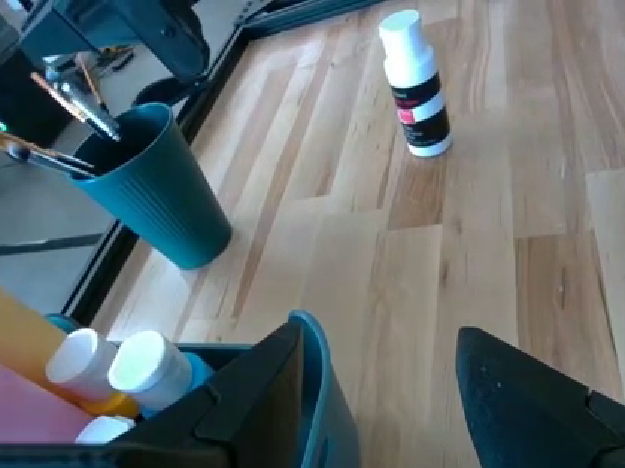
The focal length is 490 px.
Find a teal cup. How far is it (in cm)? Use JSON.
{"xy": [164, 188], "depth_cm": 32.0}
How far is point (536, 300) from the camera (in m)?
0.260
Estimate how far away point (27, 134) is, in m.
2.971
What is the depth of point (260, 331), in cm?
31.7
